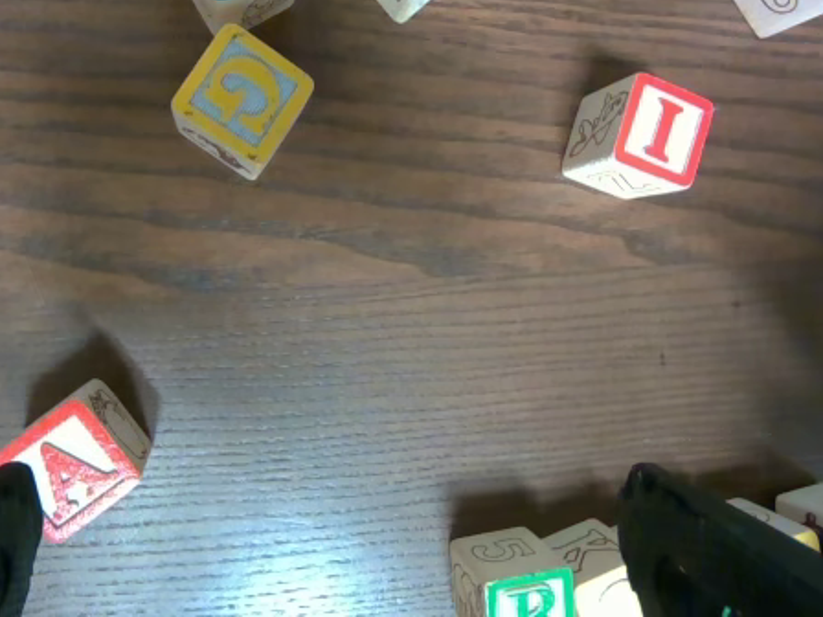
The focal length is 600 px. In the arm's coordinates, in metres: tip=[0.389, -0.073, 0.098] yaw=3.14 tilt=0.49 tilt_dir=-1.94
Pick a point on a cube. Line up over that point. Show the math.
Cube: pixel (72, 465)
Going straight down, the gripper lands at: (261, 387)
Offset right in the picture ≈ -0.054 m
Offset up in the picture ≈ -0.016 m
Picture right, in the arm's axes = (cos(yaw), sin(yaw)) = (cos(3.14), sin(3.14)) = (-1.000, 0.002)
Picture up, in the arm's axes = (-sin(yaw), cos(yaw)) = (-0.002, -1.000)
Move = offset right * picture right + offset up * picture up = -0.054 * (-1.000, 0.002) + (-0.016) * (-0.002, -1.000) = (0.054, 0.016) m
New position = tip + move = (0.389, -0.073) + (0.054, 0.016) = (0.443, -0.057) m
Length of the move = sqrt(0.054^2 + 0.016^2) = 0.056 m
Already lined up (within 0.02 m)? 0.056 >= 0.02, so no
